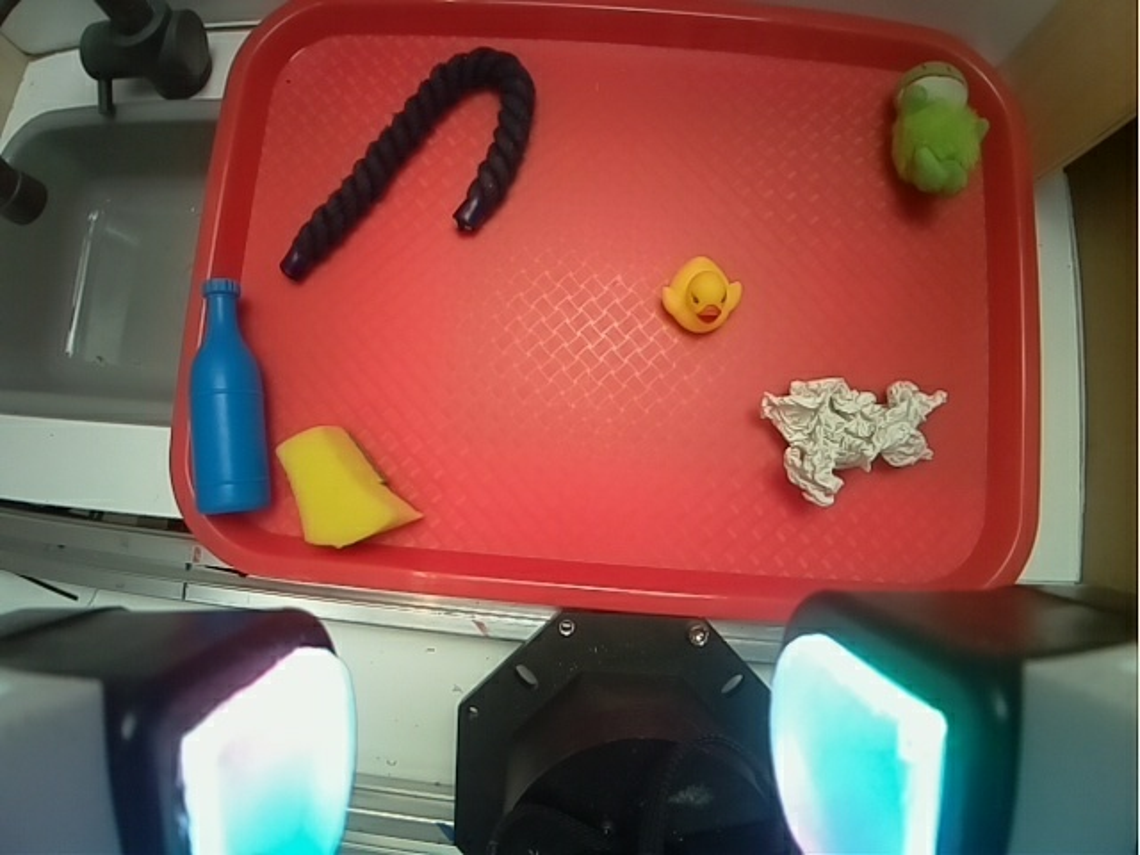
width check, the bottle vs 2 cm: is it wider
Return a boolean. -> true
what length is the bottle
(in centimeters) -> Best guess, 11 cm.
